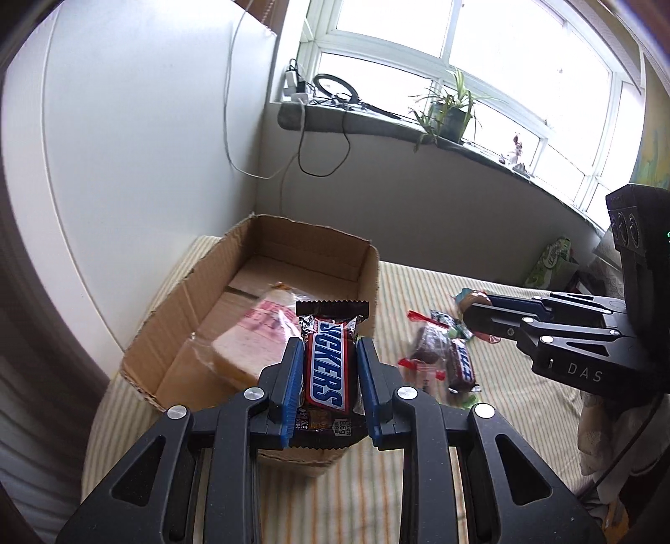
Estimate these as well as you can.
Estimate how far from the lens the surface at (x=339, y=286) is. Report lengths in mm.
approx. 332 millimetres
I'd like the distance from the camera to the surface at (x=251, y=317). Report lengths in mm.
approx. 217 millimetres
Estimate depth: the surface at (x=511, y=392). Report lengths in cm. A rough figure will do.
approx. 24 centimetres
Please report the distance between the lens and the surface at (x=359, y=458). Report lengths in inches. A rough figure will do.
approx. 7 inches
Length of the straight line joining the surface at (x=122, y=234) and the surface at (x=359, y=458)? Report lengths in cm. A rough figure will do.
approx. 30 centimetres
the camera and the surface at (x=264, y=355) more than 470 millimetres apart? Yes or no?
no
